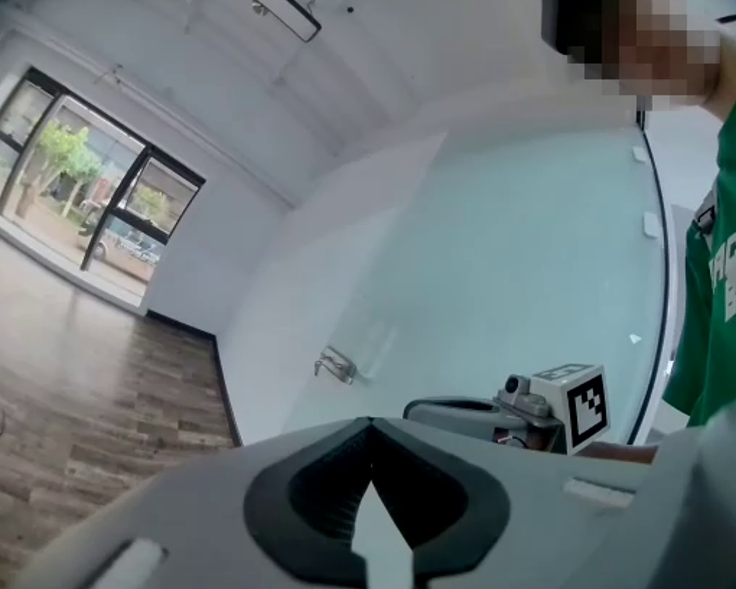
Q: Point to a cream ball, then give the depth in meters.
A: not in frame
Q: Find the distance between the spot at (x=270, y=198) and the spot at (x=305, y=313). Report lengths in meters.
A: 2.15 metres
Q: quick q: the pale pane at (x=487, y=266) farther from cam than the spot at (x=214, y=238)?
A: no
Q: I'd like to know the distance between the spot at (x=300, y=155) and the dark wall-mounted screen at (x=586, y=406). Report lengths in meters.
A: can't see any dark wall-mounted screen
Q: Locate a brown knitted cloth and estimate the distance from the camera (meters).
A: not visible
